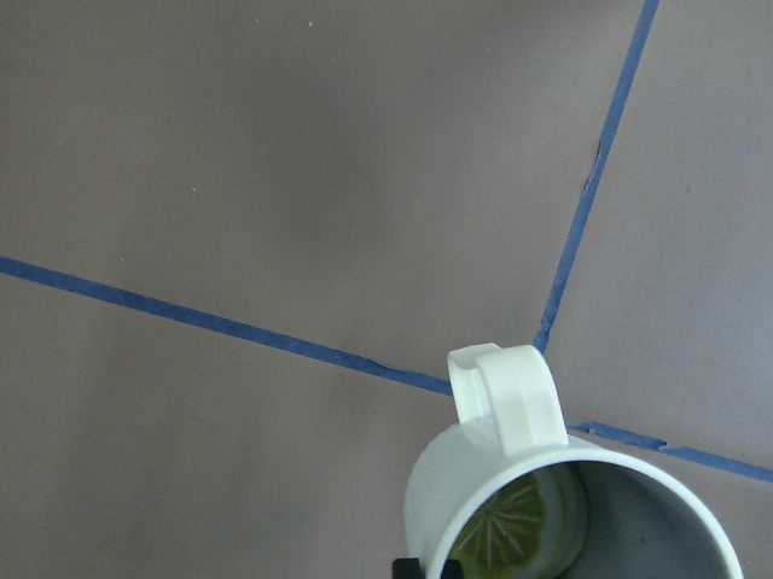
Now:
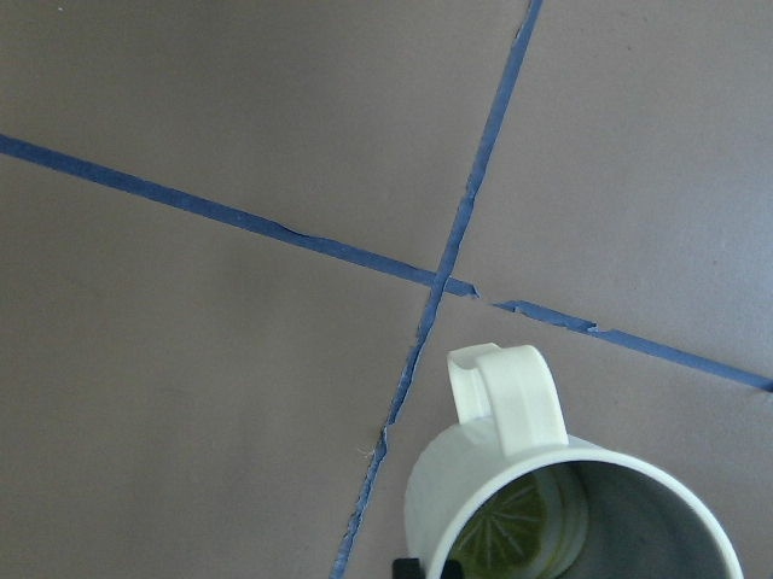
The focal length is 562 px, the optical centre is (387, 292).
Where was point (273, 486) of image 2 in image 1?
out of view
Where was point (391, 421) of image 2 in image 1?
hidden
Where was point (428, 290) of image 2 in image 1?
hidden
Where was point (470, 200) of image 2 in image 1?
[545, 333]
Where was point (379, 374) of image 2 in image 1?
hidden
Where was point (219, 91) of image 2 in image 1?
[323, 248]
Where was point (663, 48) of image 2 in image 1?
[720, 188]
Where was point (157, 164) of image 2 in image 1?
[269, 314]
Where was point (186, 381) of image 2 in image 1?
[288, 506]
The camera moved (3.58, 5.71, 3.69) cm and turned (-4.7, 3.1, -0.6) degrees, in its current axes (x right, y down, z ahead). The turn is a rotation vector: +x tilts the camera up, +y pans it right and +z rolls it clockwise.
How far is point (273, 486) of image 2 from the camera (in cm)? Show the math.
Same point in image 1: out of view, so can't triangulate
Depth ≈ 37.3 cm
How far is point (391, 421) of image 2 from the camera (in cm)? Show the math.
Same point in image 1: hidden, so can't triangulate
Depth ≈ 38.4 cm
